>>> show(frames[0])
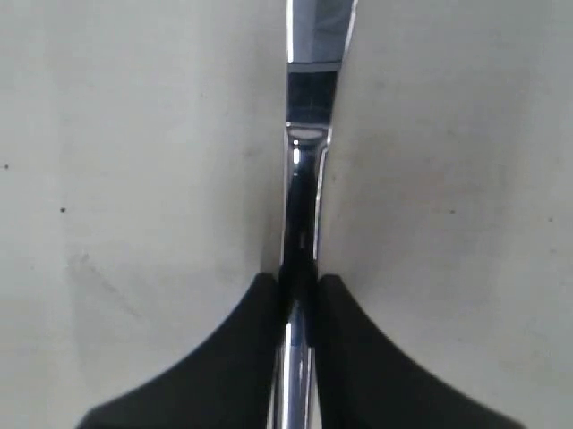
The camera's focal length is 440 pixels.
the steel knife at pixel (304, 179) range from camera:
4.5in
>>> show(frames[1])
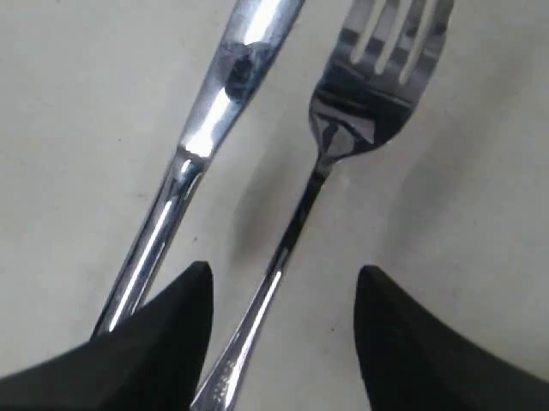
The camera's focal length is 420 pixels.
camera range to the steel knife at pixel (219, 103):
5.0in
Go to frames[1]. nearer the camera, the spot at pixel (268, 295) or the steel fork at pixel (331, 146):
the steel fork at pixel (331, 146)
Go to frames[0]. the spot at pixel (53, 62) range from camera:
4.6in
